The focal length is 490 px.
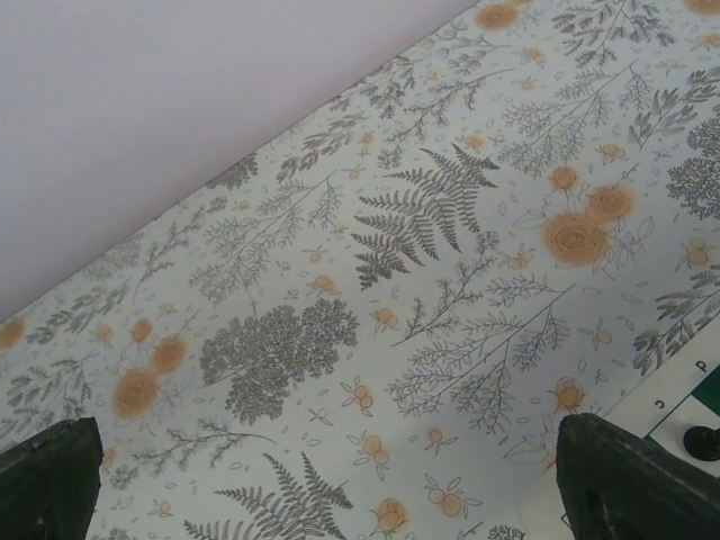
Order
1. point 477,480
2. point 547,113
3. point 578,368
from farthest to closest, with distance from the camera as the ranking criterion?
point 547,113 → point 578,368 → point 477,480

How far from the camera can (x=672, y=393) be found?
31.7 cm

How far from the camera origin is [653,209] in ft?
1.239

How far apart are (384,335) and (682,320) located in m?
0.197

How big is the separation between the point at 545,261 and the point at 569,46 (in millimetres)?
229

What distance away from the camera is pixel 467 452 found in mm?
321

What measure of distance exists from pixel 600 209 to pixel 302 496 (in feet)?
0.993

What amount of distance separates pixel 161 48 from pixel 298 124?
157 mm

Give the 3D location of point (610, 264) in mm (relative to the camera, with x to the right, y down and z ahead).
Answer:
(178, -4, 364)

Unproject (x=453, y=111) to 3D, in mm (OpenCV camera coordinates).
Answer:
(85, -146, 456)

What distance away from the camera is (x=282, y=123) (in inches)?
19.31

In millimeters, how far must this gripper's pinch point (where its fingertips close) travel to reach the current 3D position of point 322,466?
257

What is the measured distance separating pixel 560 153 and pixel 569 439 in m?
0.367

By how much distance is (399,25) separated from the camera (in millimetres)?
490

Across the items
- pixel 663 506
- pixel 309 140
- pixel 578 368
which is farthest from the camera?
pixel 309 140

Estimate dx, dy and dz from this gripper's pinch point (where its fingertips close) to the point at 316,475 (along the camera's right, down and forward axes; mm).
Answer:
(-23, 105, 234)

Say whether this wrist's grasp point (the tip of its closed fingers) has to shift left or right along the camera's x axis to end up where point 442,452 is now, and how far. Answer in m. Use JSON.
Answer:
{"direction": "right", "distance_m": 0.060}

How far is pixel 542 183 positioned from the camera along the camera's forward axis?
0.404 meters

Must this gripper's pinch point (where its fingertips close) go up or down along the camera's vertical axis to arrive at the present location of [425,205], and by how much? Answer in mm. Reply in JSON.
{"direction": "up", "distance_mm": 88}

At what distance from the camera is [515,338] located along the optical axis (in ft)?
1.150

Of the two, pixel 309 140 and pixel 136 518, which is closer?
pixel 136 518

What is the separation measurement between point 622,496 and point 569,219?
0.338m

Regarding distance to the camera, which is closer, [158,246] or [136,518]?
[136,518]

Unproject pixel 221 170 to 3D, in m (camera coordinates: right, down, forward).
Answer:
(-0.143, -0.102, 0.487)

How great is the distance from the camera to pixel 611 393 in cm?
32.4

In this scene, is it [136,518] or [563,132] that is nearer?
[136,518]

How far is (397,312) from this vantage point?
37.4 centimetres
